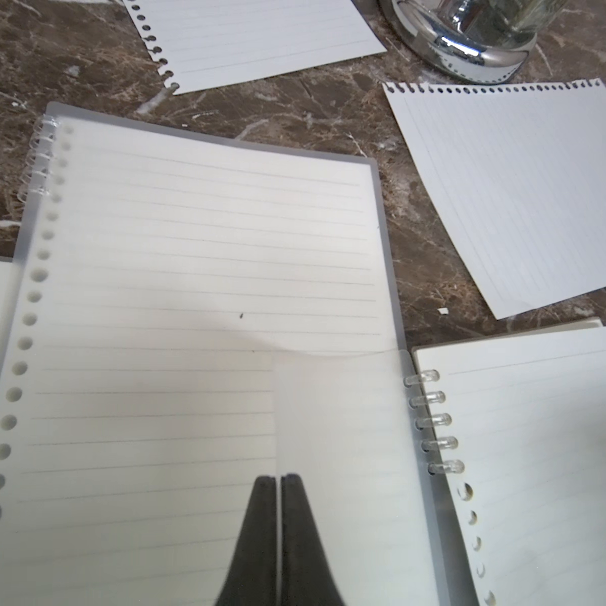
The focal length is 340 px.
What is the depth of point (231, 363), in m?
0.157
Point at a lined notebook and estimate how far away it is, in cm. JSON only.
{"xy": [216, 43], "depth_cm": 23.2}
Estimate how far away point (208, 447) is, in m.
0.143
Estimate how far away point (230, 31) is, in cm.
23.9
